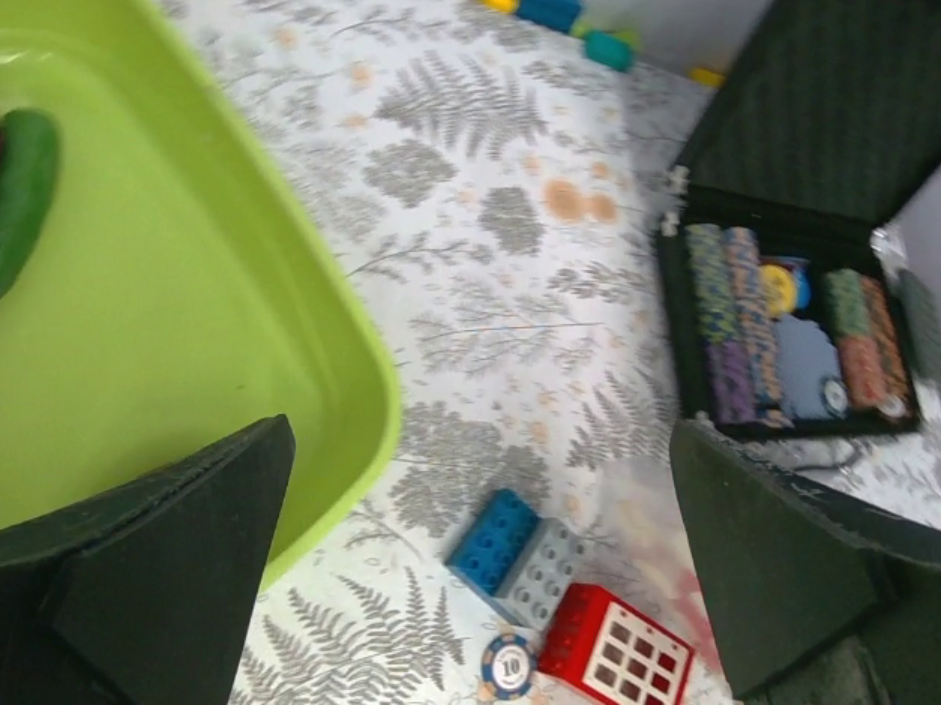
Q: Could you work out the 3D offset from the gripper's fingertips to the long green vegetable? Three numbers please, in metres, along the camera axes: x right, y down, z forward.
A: (-0.242, -0.105, 0.186)
